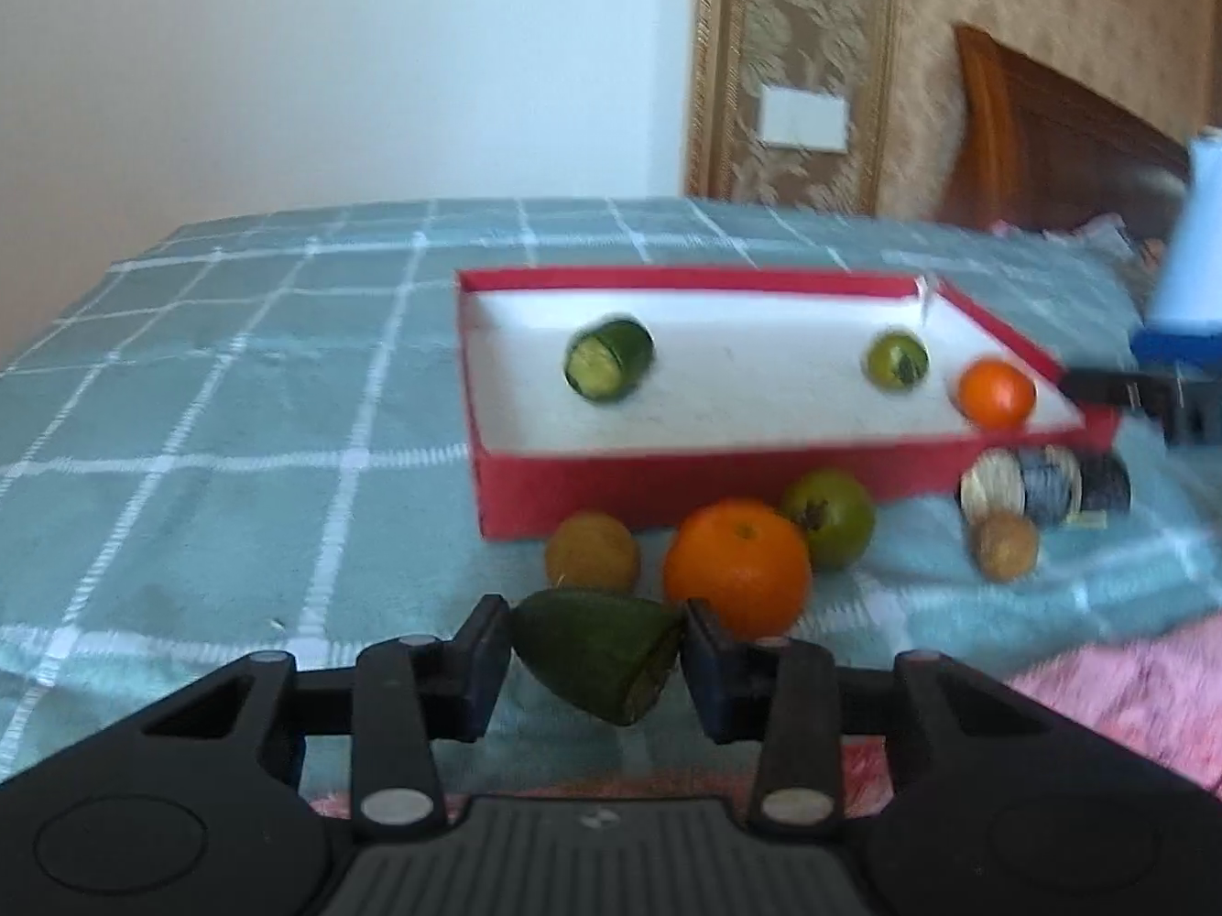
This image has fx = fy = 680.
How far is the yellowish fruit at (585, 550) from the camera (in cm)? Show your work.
Actual span ~ 2.7 cm
Edges: (545, 547), (639, 555)
Apparent span = sqrt((639 - 545)**2 + (555 - 547)**2) = 94 px
Distance = focal length * actual span / apparent span = 680 * 2.7 / 94 = 19.5 cm
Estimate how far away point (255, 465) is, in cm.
25.2
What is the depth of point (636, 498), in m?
0.218
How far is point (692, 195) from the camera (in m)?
0.901
